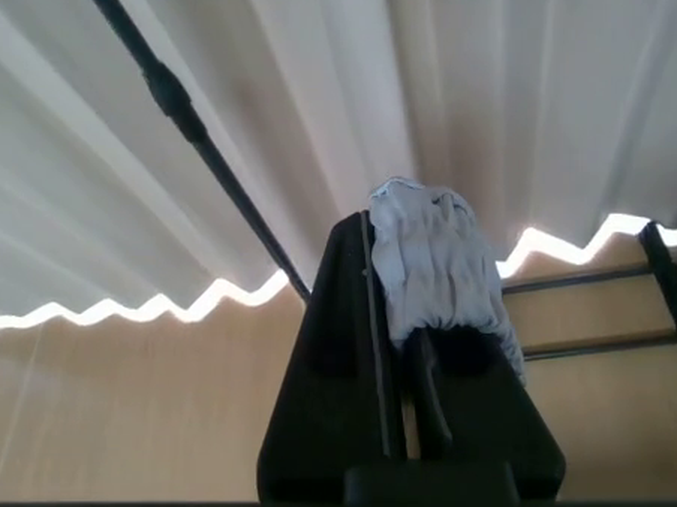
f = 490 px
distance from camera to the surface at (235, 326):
1277mm
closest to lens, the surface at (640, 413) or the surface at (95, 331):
the surface at (640, 413)
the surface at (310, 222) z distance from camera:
1026mm
